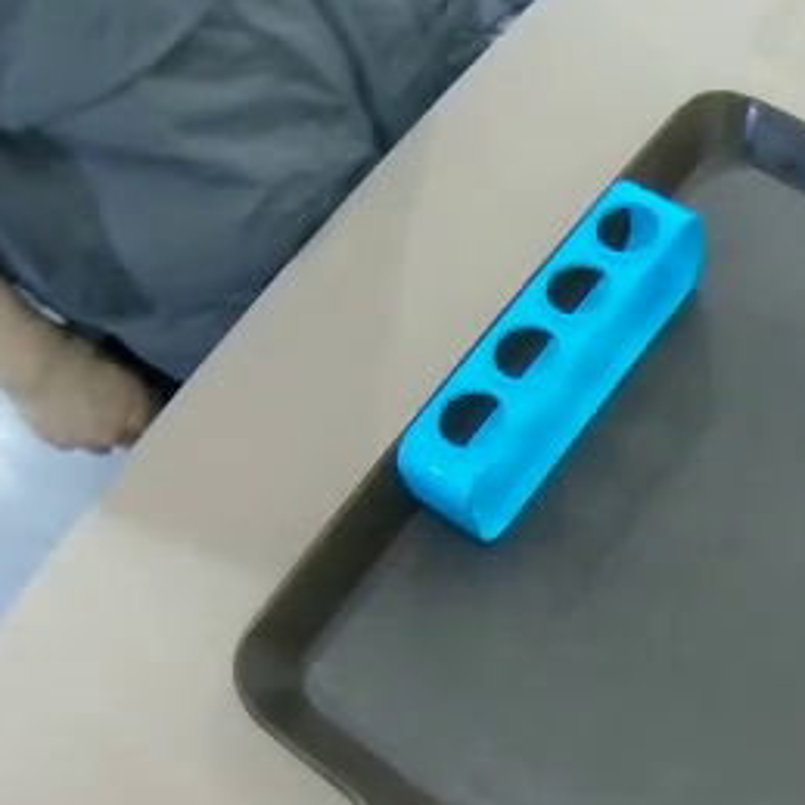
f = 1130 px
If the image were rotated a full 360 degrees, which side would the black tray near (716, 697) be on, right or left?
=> right
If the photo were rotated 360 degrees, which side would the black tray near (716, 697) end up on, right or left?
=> right
